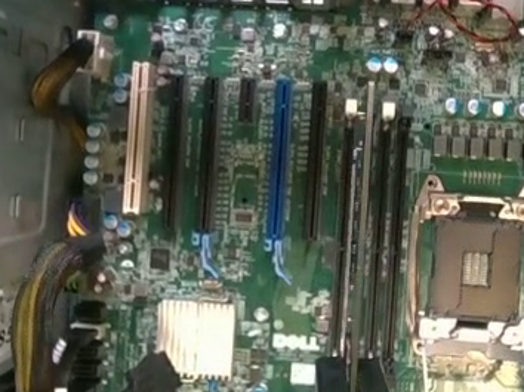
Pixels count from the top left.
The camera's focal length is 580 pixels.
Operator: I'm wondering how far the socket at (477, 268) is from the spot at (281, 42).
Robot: The distance is about 17.3 cm.
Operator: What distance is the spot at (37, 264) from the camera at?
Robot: About 27.3 cm.
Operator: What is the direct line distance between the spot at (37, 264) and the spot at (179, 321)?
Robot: About 9.7 cm, straight-line.
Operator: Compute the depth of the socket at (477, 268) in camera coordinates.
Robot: Estimated at 33.0 cm.
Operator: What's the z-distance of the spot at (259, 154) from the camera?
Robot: Estimated at 34.1 cm.
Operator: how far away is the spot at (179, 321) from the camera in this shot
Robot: 34.2 cm or so.
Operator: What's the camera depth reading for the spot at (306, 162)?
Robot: I'd estimate 33.6 cm.
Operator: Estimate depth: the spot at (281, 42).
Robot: 33.6 cm.
